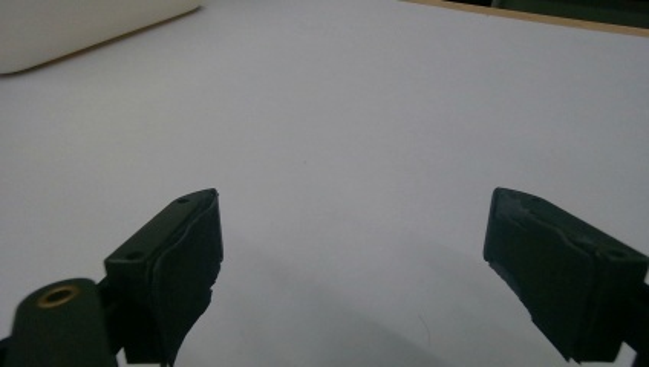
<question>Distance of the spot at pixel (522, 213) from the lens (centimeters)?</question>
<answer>8.1 centimeters</answer>
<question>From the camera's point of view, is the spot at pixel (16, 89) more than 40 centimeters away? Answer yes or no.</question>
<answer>no</answer>
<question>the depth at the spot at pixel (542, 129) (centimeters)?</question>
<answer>21.6 centimeters</answer>
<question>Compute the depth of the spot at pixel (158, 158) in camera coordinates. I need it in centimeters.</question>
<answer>19.8 centimeters</answer>
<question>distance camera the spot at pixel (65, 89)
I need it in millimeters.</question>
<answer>262 millimeters</answer>
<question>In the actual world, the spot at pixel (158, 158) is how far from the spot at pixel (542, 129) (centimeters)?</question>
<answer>24.4 centimeters</answer>
